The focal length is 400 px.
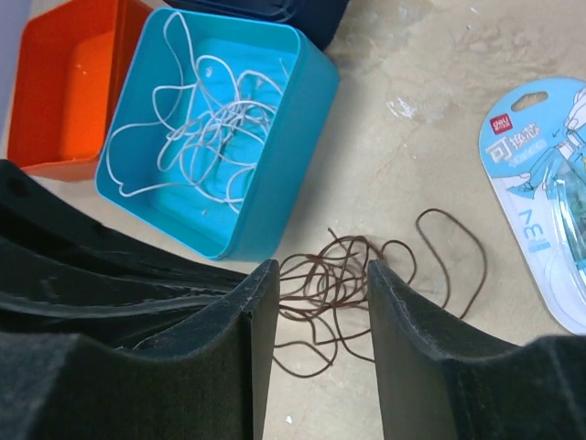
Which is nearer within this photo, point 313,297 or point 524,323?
point 524,323

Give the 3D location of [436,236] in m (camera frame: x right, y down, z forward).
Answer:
(0.101, 0.011, 0.272)

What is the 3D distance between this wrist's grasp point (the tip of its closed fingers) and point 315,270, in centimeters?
17.3

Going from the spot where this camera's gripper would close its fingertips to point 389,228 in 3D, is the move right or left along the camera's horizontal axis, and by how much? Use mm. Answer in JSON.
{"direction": "right", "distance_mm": 61}

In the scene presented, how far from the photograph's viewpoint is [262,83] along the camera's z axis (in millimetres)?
370

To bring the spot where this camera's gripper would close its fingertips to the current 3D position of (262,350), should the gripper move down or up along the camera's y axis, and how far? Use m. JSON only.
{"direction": "down", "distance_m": 0.018}

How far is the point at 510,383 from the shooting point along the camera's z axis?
0.130 ft

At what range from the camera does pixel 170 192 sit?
417 millimetres

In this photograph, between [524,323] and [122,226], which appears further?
[122,226]

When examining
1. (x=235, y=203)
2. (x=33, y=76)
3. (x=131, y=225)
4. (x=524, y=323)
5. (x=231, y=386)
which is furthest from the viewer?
(x=33, y=76)

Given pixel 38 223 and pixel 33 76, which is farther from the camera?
pixel 33 76

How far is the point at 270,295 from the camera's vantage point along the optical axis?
0.12 metres

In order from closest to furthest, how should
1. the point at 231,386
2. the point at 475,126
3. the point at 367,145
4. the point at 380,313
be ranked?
the point at 231,386 → the point at 380,313 → the point at 475,126 → the point at 367,145

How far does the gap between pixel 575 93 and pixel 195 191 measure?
12.67 inches

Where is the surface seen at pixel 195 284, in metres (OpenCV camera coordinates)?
(-0.040, 0.027, 0.169)

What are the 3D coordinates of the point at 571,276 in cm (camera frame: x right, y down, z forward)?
(16.7, 3.4, 22.3)

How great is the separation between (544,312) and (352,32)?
256mm

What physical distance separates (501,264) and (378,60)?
181 mm

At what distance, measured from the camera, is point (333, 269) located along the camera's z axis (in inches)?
12.28

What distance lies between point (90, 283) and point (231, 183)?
23.0 centimetres

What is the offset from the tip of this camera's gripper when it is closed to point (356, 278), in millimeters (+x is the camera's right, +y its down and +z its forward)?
(38, 27, 152)

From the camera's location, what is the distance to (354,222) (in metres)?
0.31

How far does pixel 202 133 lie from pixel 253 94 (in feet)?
0.20

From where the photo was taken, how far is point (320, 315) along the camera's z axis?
313 millimetres

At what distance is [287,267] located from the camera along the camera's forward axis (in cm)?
33.7

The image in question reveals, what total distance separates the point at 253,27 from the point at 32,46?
34.6 centimetres

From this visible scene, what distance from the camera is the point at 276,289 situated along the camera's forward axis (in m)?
0.13
